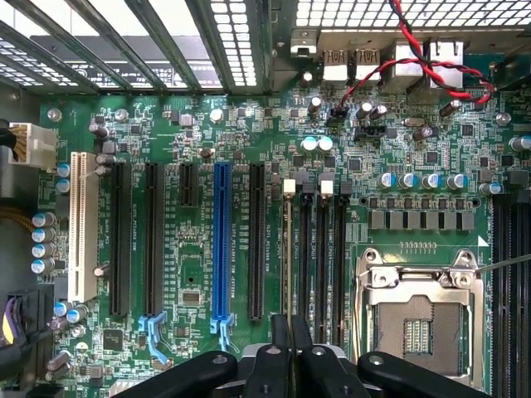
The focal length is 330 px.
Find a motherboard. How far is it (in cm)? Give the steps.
Pixel: (209, 215)
Endpoints: (39, 244), (494, 237)
Span in pixels = √((494 − 39)² + (244 − 237)²) = 455 px
True span ≈ 27.4 cm
Distance from the camera = focal length × true span ÷ span in pixels = 330 × 27.4 ÷ 455 = 19.9 cm
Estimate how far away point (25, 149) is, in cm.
17.7
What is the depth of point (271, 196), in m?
0.198
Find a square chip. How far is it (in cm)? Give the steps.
Pixel: (113, 336)
Endpoints: (113, 329), (113, 350)
Span in pixels = 350 − 329 = 21 px
True span ≈ 1.3 cm
Distance from the camera = focal length × true span ÷ span in pixels = 330 × 1.3 ÷ 21 = 20.4 cm
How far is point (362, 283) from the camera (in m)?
0.194
